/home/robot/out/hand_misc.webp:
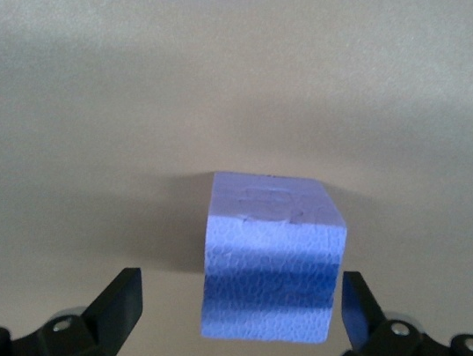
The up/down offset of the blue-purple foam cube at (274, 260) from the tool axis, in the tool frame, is two centimetres up.
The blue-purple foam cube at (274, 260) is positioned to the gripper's right.
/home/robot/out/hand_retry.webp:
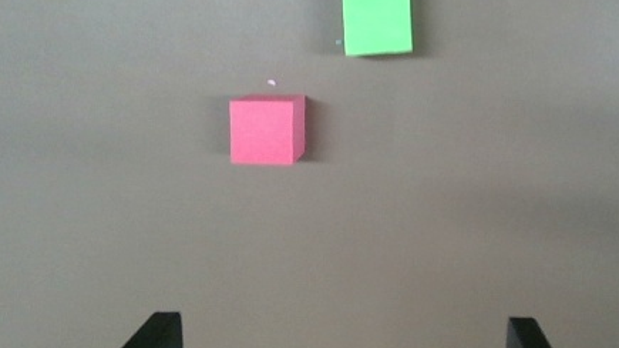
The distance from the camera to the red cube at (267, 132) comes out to fifty-three centimetres.
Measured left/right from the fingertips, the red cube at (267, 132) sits ten centimetres left.
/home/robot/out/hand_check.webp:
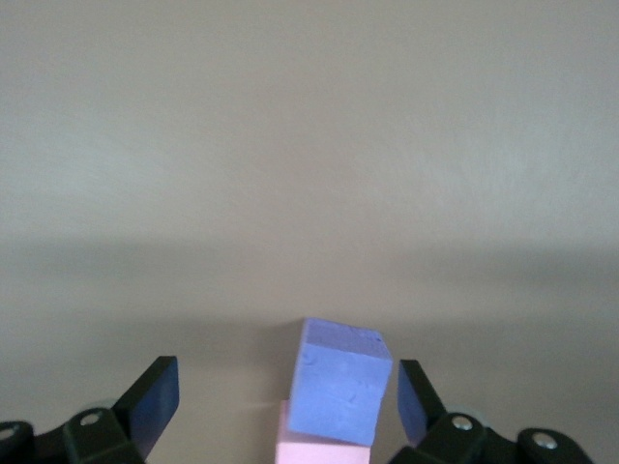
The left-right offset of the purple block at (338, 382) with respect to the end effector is three centimetres right.
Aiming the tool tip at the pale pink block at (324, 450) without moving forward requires two centimetres right and nine centimetres down.
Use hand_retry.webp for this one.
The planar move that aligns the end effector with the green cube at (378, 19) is one centimetre right and fourteen centimetres up.
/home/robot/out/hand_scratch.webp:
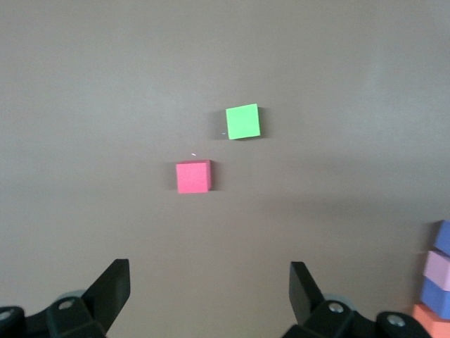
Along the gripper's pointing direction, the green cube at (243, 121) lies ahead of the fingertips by thirty-eight centimetres.
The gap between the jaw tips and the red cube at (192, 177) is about forty centimetres.
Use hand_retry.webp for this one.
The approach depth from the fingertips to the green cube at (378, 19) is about thirty-five centimetres.
